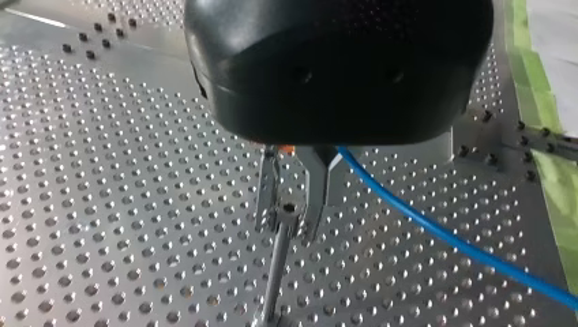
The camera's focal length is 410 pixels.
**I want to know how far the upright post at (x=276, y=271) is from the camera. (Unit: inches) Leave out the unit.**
9.4

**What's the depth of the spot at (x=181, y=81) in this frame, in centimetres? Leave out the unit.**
46.8

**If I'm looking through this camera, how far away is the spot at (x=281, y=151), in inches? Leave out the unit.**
16.1

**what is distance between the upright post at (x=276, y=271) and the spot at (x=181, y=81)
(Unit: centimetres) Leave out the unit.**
30.4

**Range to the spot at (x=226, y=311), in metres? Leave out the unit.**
0.288

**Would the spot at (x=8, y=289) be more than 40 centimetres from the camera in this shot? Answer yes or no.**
no

